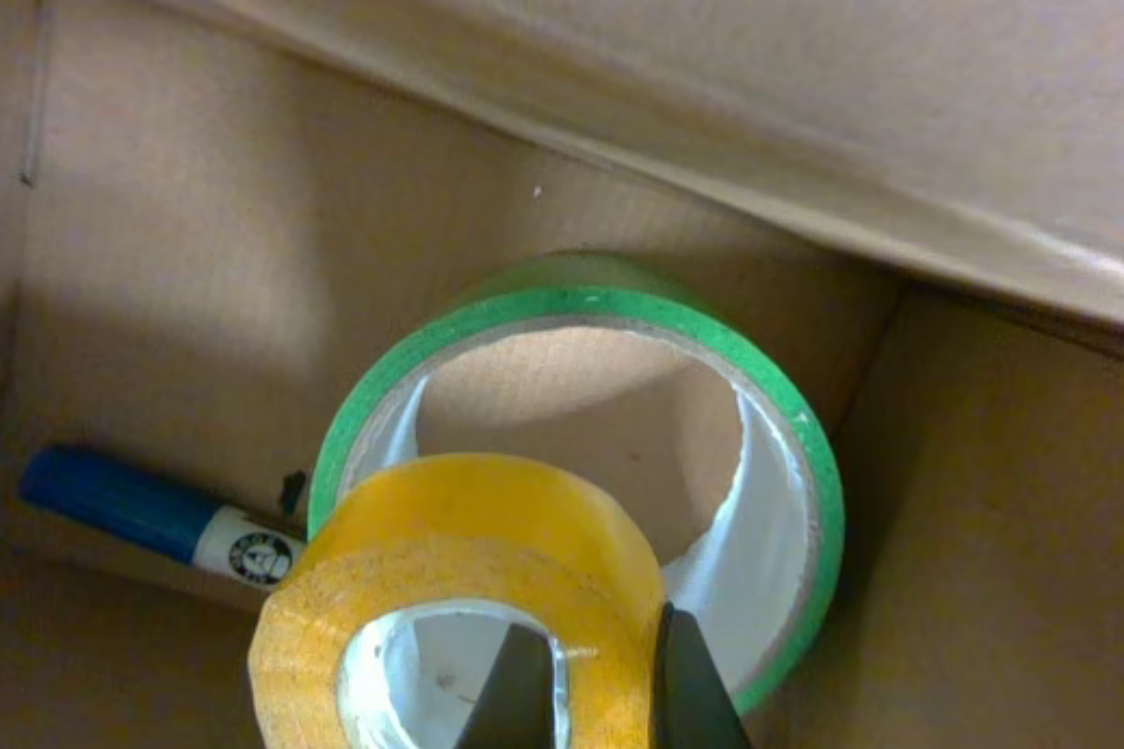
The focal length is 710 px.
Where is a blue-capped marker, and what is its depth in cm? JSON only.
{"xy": [109, 496], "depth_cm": 15.5}
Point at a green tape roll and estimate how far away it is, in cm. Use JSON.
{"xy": [592, 291], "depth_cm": 10.6}
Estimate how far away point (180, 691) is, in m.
0.150
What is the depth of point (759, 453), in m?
0.159
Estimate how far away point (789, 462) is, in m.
0.117
